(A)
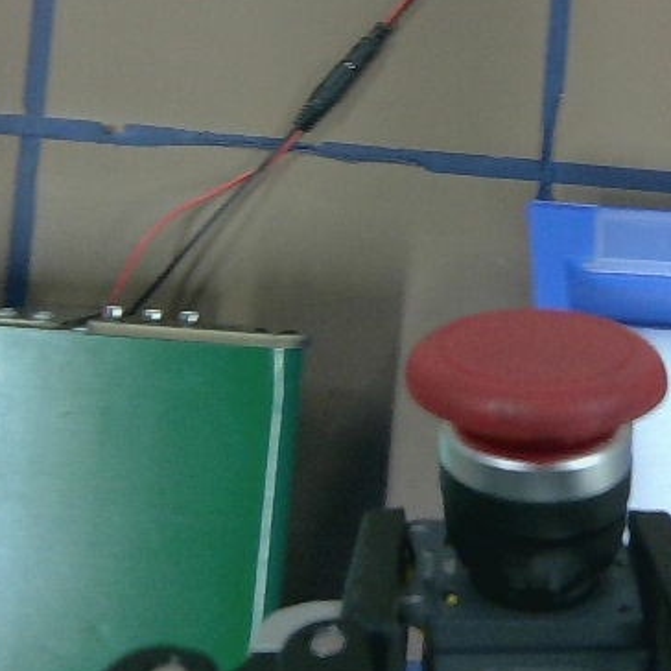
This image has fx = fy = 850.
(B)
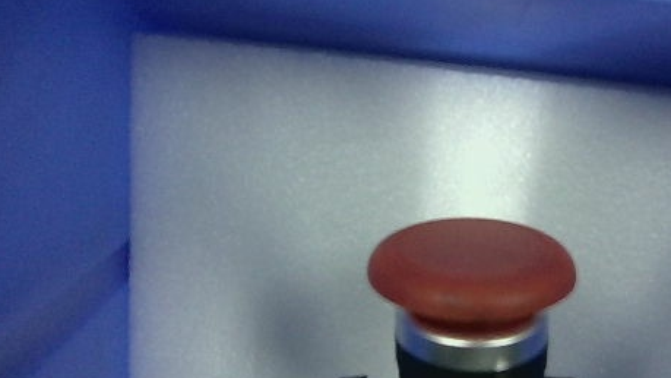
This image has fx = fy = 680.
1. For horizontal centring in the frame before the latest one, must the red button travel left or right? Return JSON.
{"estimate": "left"}
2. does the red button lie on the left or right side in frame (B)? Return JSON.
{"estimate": "right"}
